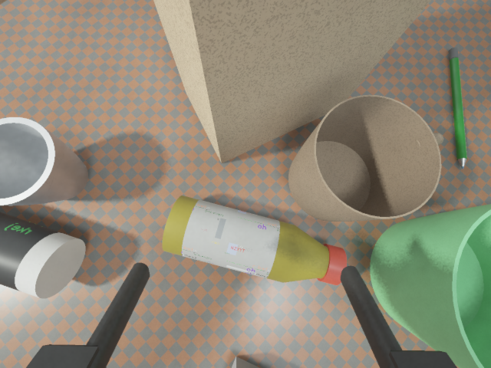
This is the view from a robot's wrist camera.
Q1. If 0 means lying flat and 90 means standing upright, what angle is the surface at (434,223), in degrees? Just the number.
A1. 85

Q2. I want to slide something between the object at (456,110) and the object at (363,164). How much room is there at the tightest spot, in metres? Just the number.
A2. 0.073

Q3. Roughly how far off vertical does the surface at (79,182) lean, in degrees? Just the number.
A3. 14

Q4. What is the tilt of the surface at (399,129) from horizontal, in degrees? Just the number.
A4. 90

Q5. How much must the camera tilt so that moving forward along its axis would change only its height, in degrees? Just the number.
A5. 11

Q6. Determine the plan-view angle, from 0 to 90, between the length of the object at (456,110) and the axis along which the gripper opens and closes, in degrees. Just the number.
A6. 85

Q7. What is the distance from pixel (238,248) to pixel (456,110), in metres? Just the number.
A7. 0.265

